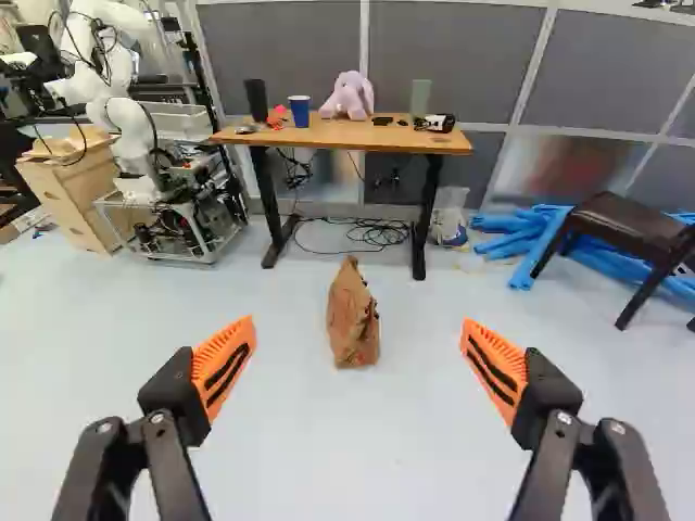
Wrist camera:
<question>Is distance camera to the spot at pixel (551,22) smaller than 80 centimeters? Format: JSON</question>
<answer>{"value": false}</answer>
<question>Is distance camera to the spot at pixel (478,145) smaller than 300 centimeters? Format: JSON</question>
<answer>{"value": true}</answer>
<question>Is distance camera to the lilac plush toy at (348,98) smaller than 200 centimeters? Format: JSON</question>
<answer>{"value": true}</answer>
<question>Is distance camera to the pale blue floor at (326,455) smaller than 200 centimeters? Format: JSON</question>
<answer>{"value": true}</answer>
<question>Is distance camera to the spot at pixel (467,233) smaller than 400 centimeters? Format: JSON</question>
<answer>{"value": true}</answer>
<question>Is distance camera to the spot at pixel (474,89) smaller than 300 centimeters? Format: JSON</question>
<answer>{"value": true}</answer>
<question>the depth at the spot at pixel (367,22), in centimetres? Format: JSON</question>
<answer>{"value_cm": 124}</answer>
